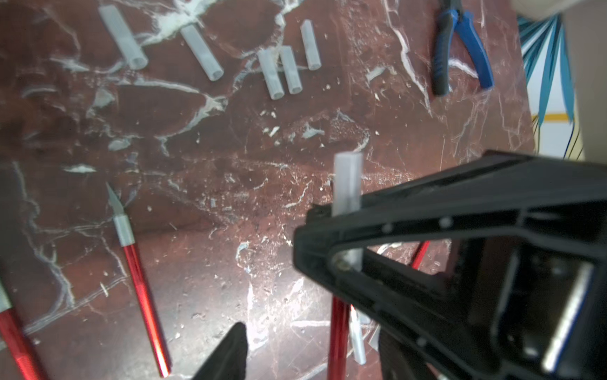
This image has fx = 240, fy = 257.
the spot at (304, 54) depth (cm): 24.2
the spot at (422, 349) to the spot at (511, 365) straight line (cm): 2.1
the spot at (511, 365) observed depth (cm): 5.7
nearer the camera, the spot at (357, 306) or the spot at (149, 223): spot at (357, 306)
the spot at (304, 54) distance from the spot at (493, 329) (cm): 24.9
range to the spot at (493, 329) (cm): 6.3
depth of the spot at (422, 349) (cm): 6.9
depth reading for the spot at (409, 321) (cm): 7.0
